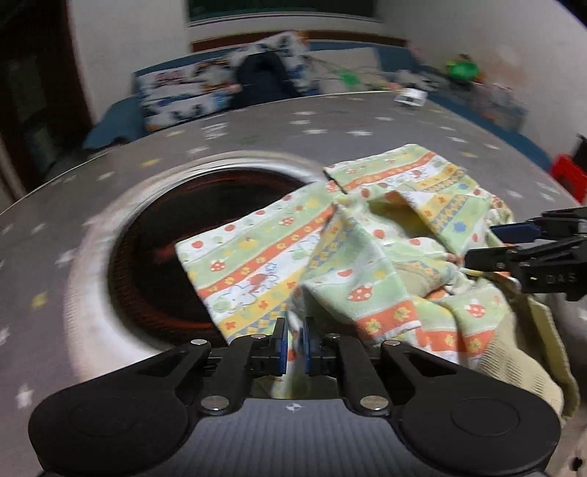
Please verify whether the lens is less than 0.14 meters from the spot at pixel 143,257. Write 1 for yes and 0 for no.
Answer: 0
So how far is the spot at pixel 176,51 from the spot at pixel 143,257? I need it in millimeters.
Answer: About 1876 millimeters.
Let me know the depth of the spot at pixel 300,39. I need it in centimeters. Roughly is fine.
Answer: About 140 centimeters.
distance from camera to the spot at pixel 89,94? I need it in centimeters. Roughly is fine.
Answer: About 120 centimeters.
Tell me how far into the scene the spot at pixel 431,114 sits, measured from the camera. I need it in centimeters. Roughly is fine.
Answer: About 48 centimeters.
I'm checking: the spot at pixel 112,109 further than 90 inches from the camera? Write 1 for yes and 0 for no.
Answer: 0
